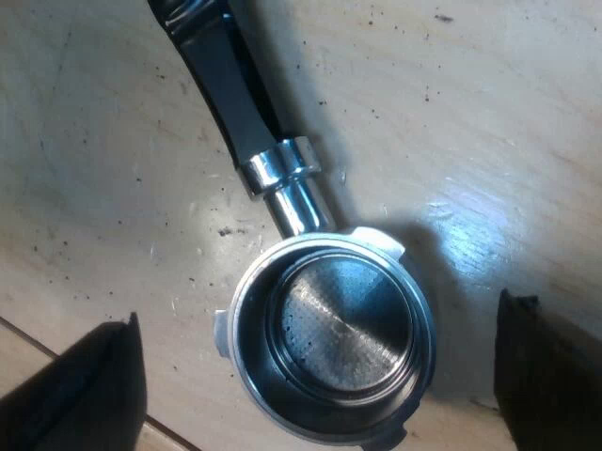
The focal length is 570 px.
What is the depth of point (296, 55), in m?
0.199
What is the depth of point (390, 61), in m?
0.187
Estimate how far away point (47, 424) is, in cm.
7.7
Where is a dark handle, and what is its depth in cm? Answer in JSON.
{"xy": [201, 27], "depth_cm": 18.1}
